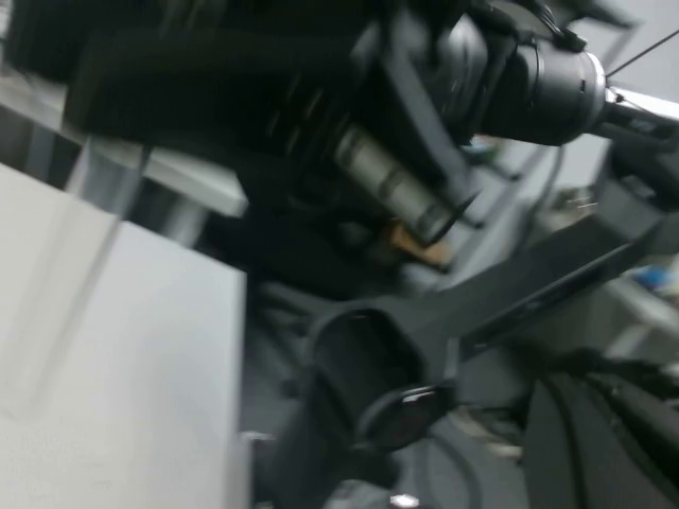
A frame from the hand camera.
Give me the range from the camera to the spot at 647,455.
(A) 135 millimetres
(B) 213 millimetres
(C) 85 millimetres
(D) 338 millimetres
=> C
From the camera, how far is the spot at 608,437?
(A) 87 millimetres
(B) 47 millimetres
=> A
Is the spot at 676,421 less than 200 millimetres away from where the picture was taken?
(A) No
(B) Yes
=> B
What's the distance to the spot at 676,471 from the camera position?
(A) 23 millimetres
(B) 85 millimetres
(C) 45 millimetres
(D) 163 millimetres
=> B
